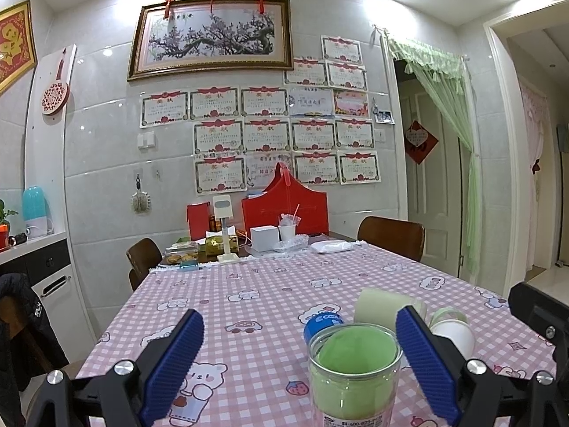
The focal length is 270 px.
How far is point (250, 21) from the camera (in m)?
1.244
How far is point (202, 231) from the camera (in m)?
1.235
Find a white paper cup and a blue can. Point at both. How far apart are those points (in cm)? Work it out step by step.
White paper cup: at (454, 329), depth: about 28.4 cm
Blue can: at (319, 321), depth: about 36.4 cm
Difference in the image plane: about 16.4 cm
Depth difference = 36.4 - 28.4 = 8.0 cm
Distance = sqrt(difference in the image plane^2 + depth difference^2) = sqrt(16.4^2 + 8.0^2) = 18.2 cm
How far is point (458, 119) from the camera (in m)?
1.769
